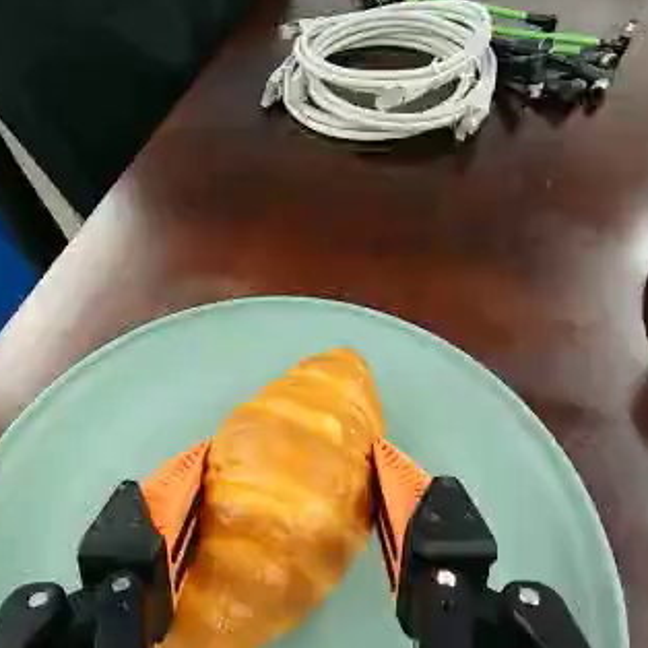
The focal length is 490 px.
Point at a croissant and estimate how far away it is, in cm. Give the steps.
Pixel: (281, 510)
Opposite edges: (200, 500), (368, 536)
Apparent size = √((368 - 200)² + (536 - 500)²) = 172 px
Real size ≈ 5.8 cm
Depth = focal length × real size / apparent size = 490 × 5.8 / 172 = 16.5 cm
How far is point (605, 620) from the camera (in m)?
0.172
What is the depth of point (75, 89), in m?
0.429
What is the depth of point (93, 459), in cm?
22.0
